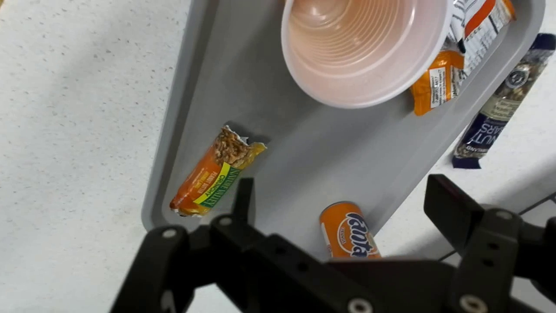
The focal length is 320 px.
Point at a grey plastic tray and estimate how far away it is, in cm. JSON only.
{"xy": [339, 152], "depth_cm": 36.8}
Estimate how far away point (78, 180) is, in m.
0.349
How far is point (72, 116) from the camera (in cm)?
30.5
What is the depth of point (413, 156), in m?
0.385
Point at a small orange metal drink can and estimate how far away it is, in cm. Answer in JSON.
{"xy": [348, 230], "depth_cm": 37.4}
